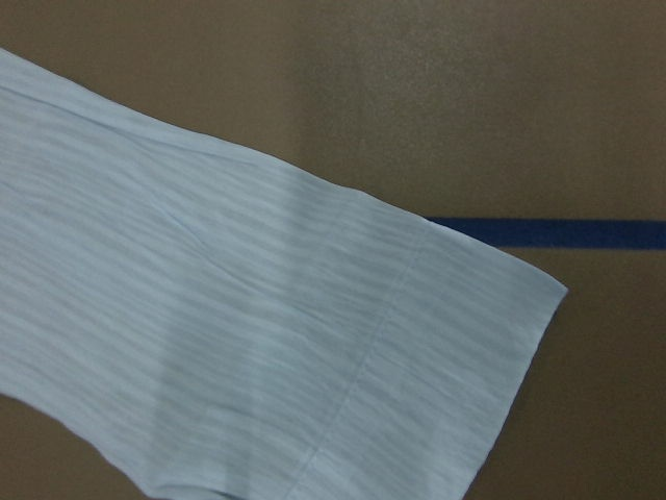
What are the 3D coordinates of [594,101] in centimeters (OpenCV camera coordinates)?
(9.3, -5.3, 17.2)

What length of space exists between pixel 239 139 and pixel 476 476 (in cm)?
14.7

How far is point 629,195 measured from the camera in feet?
0.546

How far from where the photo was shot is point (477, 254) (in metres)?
0.169

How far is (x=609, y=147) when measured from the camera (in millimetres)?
169

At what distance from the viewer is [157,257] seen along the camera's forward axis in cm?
18.2

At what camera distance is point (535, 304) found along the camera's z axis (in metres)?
0.165

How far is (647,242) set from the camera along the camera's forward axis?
164mm

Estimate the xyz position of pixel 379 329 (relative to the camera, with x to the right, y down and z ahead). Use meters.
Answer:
(0.016, 0.029, 0.170)

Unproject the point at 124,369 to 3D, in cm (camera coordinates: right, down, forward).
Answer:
(-7.8, 4.5, 17.8)

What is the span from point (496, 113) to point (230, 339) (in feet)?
0.418

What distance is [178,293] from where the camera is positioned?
180 mm

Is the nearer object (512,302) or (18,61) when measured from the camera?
(512,302)

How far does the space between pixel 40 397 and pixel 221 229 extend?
93 mm

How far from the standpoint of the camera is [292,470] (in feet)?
0.545

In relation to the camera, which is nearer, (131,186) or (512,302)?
(512,302)

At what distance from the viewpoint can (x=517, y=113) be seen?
175 mm

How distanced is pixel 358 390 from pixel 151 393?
0.249 feet

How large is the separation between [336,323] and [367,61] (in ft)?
0.326

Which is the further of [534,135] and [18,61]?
[18,61]
